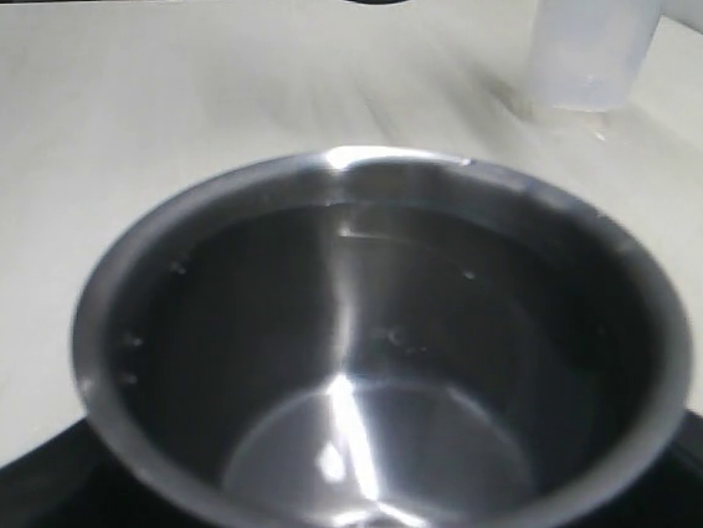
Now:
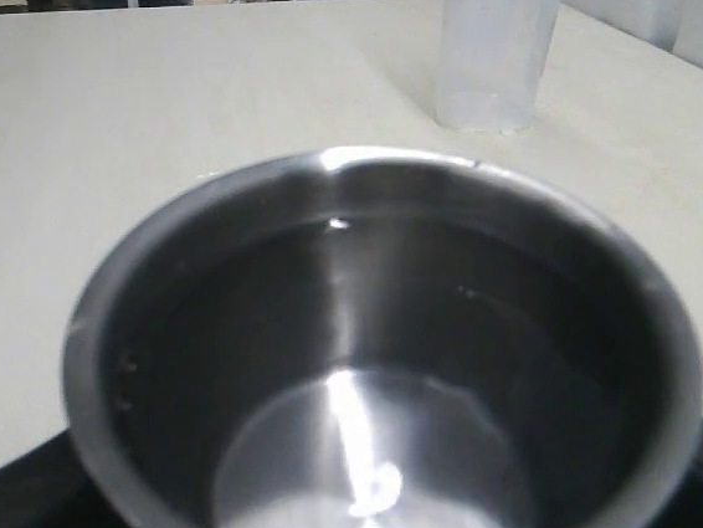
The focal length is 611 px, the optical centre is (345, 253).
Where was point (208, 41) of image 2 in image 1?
[270, 32]
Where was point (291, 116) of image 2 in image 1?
[358, 114]
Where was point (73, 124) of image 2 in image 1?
[136, 115]
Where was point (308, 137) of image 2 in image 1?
[377, 137]
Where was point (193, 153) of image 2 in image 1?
[258, 150]
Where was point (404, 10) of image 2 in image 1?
[471, 5]
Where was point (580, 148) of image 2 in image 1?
[673, 160]
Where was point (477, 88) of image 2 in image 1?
[563, 92]
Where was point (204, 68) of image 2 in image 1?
[267, 60]
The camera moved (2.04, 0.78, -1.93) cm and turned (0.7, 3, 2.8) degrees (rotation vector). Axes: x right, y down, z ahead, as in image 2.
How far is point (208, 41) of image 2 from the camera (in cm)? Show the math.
Match in image 1: (270, 32)
Lens distortion: small
Corrected for the turn = (270, 32) rotated by (-0.7, -3, -2.8) degrees = (227, 43)
Parallax in x = 227 - 208 = 19 px
Pixels from centre = 227 - 345 = -118 px
Depth = (focal length * move right - pixels from centre * move ahead) / parallax = (611 * 2.04 - (-118) * (-1.93)) / 19 = (1246.44 - 227.74) / 19 = 1018.7 / 19 = 53.6 cm
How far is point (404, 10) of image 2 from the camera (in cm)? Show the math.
Match in image 1: (471, 5)
Lens distortion: small
Corrected for the turn = (471, 5) rotated by (-0.7, -3, -2.8) degrees = (426, 11)
Parallax in x = 426 - 404 = 22 px
Pixels from centre = 426 - 345 = 81 px
Depth = (focal length * move right - pixels from centre * move ahead) / parallax = (611 * 2.04 - 81 * (-1.93)) / 22 = (1246.44 - (-156.33)) / 22 = 1402.77 / 22 = 63.8 cm
